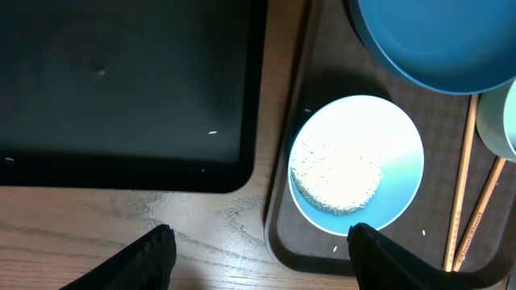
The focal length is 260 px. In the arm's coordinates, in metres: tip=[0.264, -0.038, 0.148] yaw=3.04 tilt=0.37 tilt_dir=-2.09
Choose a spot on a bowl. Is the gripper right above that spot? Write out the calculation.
Bowl: pixel (363, 119)
Spot straight below the gripper: (233, 161)
Error right in the picture ≈ 0.116 m
Error up in the picture ≈ 0.041 m
Picture right, in the arm's axes = (cos(yaw), sin(yaw)) = (cos(3.04), sin(3.04)) = (-0.995, 0.101)
Picture up, in the arm's axes = (-sin(yaw), cos(yaw)) = (-0.101, -0.995)
Move = error right · picture right + error up · picture up = 0.116 · (-0.995, 0.101) + 0.041 · (-0.101, -0.995) = (-0.120, -0.029) m
Goal = tip + move = (0.264, -0.038) + (-0.120, -0.029) = (0.144, -0.067) m
Distance to move = √((-0.120)² + (-0.029)²) = 0.123 m
Lined up (within 0.02 m)? 0.123 ≥ 0.02, so no
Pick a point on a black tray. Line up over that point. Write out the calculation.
Black tray: pixel (339, 72)
Spot straight below the gripper: (233, 161)
Error right in the picture ≈ 0.103 m
Error up in the picture ≈ 0.086 m
Picture right, in the arm's axes = (cos(yaw), sin(yaw)) = (cos(3.04), sin(3.04)) = (-0.995, 0.101)
Picture up, in the arm's axes = (-sin(yaw), cos(yaw)) = (-0.101, -0.995)
Move = error right · picture right + error up · picture up = 0.103 · (-0.995, 0.101) + 0.086 · (-0.101, -0.995) = (-0.111, -0.075) m
Goal = tip + move = (0.264, -0.038) + (-0.111, -0.075) = (0.153, -0.113) m
Distance to move = √((-0.111)² + (-0.075)²) = 0.134 m
Lined up already (within 0.02 m)? 0.134 ≥ 0.02, so no
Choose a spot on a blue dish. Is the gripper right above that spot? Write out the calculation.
Blue dish: pixel (441, 41)
Spot straight below the gripper: (233, 161)
Error right in the picture ≈ 0.209 m
Error up in the picture ≈ 0.120 m
Picture right, in the arm's axes = (cos(yaw), sin(yaw)) = (cos(3.04), sin(3.04)) = (-0.995, 0.101)
Picture up, in the arm's axes = (-sin(yaw), cos(yaw)) = (-0.101, -0.995)
Move = error right · picture right + error up · picture up = 0.209 · (-0.995, 0.101) + 0.120 · (-0.101, -0.995) = (-0.220, -0.098) m
Goal = tip + move = (0.264, -0.038) + (-0.220, -0.098) = (0.044, -0.136) m
Distance to move = √((-0.220)² + (-0.098)²) = 0.241 m
Lined up (within 0.02 m)? 0.241 ≥ 0.02, so no
